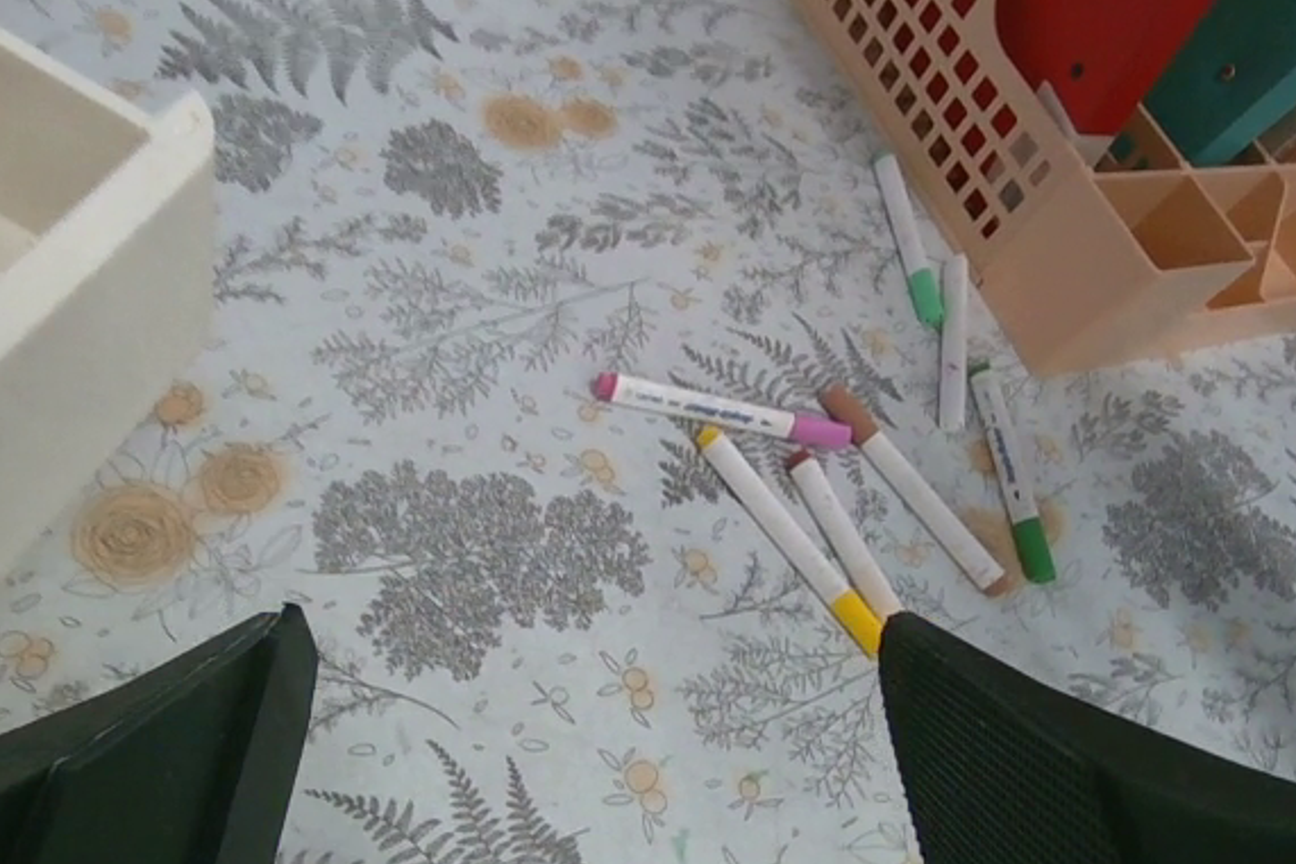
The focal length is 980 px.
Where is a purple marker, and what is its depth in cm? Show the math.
Pixel: (636, 393)
Edges: (593, 384), (851, 438)
Span in the image = √((851 - 593)² + (438 - 384)²) = 264 px
Physical span ≈ 12.6 cm
Depth = focal length × physical span / span in the image = 980 × 12.6 / 264 = 46.8 cm
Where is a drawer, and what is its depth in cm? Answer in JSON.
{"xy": [41, 291], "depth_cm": 20.5}
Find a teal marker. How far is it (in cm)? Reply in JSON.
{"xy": [922, 286], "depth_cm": 53.0}
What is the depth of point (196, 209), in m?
0.246
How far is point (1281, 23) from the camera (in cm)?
50.6
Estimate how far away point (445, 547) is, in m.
0.373
